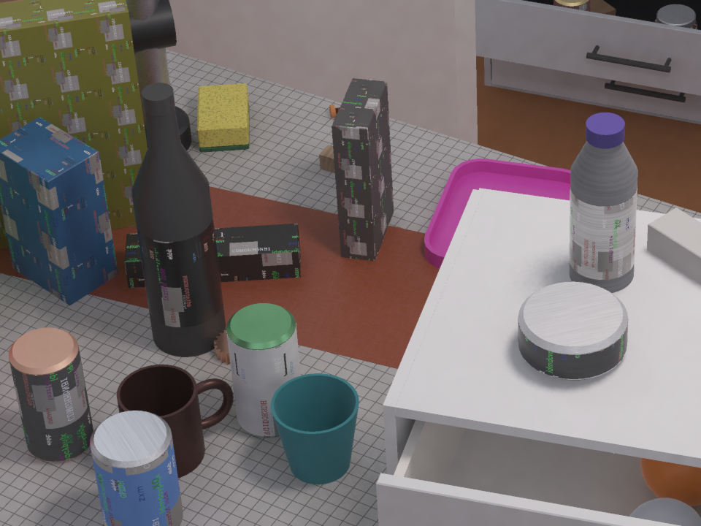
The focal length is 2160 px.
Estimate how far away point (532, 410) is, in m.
1.643
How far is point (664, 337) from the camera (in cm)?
169.9
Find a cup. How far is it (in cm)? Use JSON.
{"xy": [316, 425], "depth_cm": 207.4}
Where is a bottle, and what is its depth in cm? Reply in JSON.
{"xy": [603, 207], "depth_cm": 168.8}
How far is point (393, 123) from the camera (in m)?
2.492
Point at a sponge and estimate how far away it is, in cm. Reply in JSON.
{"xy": [223, 117], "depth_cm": 246.0}
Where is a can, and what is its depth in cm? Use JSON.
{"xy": [51, 394], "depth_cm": 202.5}
